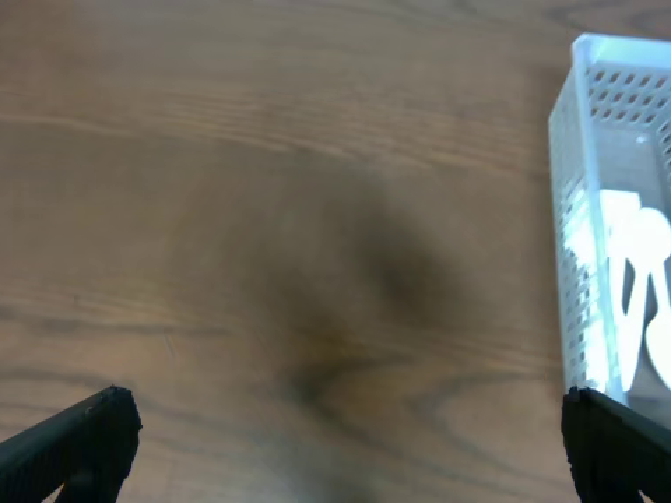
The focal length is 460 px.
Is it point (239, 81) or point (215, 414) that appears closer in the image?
point (215, 414)

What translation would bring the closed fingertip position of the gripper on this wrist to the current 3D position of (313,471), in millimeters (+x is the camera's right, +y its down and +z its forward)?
(-16, 117, 216)

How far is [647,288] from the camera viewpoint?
36.1cm

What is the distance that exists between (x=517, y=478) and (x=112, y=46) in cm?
57.0

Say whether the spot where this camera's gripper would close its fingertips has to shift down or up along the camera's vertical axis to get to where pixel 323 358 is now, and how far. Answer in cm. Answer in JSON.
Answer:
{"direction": "down", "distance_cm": 4.8}

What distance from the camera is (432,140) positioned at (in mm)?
439

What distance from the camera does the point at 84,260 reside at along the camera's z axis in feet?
1.266

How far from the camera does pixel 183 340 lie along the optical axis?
1.162ft

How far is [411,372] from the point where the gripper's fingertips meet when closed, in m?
0.257

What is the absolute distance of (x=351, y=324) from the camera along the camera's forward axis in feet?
1.173

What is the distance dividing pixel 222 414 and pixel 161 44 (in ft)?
1.336

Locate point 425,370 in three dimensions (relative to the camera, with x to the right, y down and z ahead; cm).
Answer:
(6.8, 9.0, 34.0)

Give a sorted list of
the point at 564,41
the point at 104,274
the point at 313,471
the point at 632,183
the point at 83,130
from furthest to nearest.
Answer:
the point at 564,41
the point at 83,130
the point at 632,183
the point at 104,274
the point at 313,471

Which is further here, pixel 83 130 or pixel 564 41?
pixel 564 41

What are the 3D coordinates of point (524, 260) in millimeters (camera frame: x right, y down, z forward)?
(160, 8, 380)

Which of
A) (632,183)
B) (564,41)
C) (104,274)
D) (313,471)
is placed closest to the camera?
(313,471)

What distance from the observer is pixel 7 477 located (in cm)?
6.2

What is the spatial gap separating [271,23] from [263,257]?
0.983 feet

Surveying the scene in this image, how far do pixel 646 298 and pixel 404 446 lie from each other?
0.228 m

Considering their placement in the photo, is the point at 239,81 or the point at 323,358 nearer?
the point at 323,358

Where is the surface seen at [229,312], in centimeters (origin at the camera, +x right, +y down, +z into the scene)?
(-8.4, 4.8, 36.4)

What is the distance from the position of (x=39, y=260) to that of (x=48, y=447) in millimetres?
378

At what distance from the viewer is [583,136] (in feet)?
1.083

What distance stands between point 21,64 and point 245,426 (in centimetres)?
46.0

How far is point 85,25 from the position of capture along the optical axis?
0.523m

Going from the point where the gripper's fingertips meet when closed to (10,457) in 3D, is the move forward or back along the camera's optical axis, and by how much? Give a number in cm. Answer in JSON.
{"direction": "back", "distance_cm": 3.1}

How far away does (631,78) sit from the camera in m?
0.392
